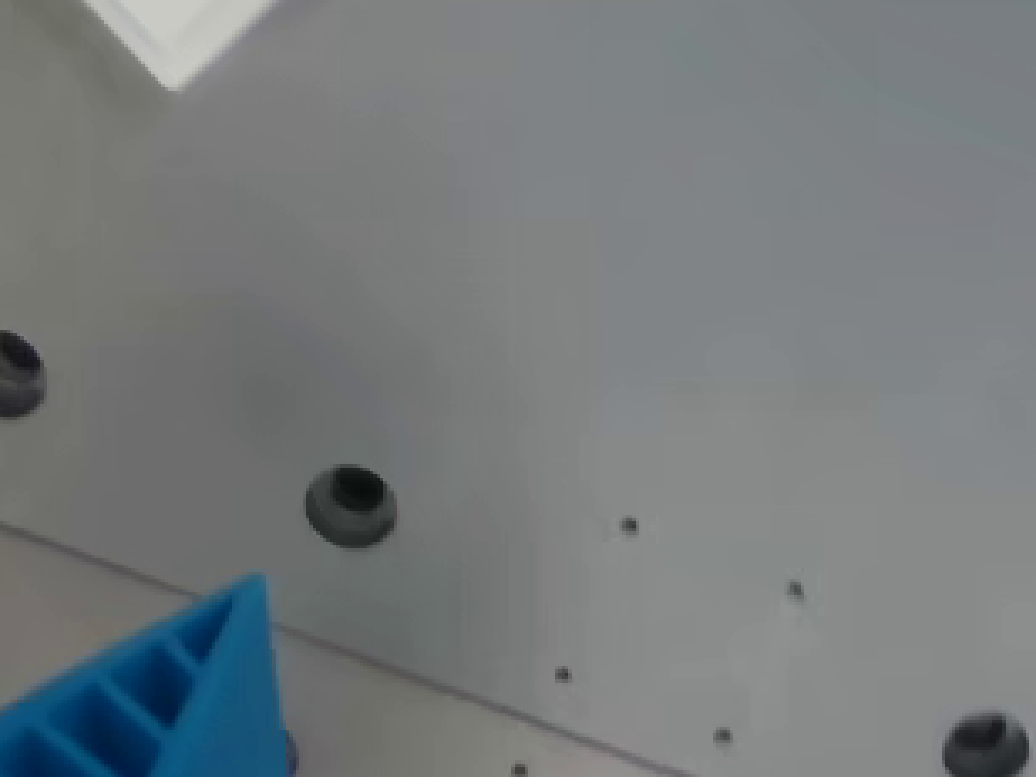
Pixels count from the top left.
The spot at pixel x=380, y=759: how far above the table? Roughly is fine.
0.00 metres
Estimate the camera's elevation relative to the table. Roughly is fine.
0.37 metres
